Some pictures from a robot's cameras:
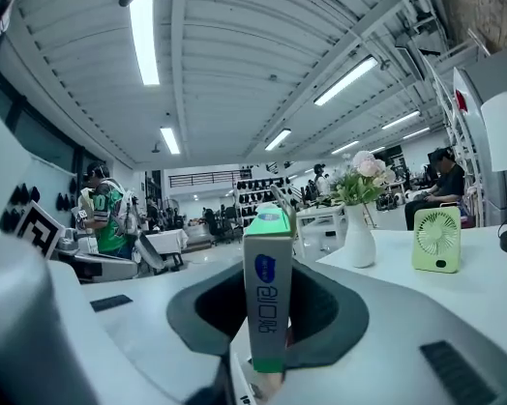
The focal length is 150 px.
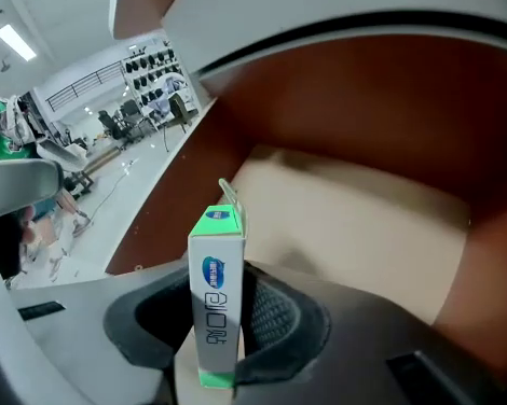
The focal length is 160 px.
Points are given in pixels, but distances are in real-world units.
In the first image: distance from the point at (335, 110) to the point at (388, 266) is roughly 3.76 meters
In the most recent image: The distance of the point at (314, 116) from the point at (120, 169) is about 2.82 meters.
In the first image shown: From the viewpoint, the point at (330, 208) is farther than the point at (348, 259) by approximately 1.21 meters.
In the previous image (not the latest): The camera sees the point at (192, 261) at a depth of 3.11 meters.
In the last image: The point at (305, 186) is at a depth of 0.20 meters.
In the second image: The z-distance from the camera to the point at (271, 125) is 0.19 meters.
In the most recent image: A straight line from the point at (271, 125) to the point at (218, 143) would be 0.07 meters long.
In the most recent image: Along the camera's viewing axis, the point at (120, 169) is 1.97 meters out.
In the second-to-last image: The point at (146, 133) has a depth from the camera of 2.77 meters.
